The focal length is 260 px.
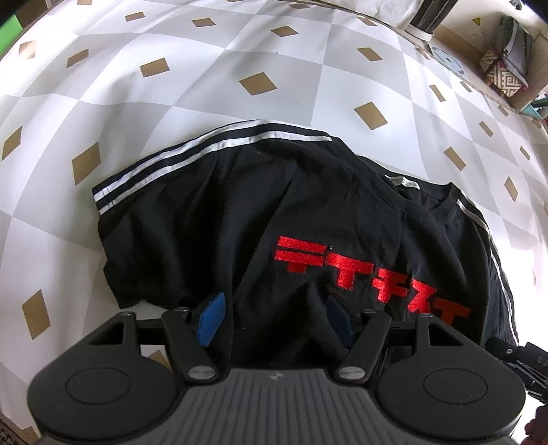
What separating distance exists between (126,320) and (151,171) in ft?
0.577

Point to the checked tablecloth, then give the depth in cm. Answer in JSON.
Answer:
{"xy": [205, 85], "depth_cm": 29.9}

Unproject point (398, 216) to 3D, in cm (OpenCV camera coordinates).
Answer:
(12.3, -2.1, 23.4)

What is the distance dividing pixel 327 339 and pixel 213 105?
0.287m

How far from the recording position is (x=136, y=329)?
0.080 meters

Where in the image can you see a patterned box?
[503, 71]

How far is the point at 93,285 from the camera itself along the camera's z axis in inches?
7.53

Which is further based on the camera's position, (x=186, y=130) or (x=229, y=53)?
(x=229, y=53)

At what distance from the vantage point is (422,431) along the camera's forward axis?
3.5cm

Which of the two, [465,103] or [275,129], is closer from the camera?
[275,129]

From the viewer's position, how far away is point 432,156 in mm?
326

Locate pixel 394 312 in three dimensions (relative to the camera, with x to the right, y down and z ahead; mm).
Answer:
(108, 67, 207)

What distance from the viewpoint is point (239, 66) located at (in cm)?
32.8

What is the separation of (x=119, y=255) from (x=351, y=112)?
334 millimetres

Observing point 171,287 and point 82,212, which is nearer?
point 171,287

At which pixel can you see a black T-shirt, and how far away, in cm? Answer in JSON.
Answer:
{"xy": [239, 212], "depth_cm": 20.6}

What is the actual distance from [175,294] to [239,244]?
6.5 centimetres

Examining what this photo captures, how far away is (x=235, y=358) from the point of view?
0.184 m

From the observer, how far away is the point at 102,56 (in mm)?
272

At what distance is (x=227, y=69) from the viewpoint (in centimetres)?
32.3
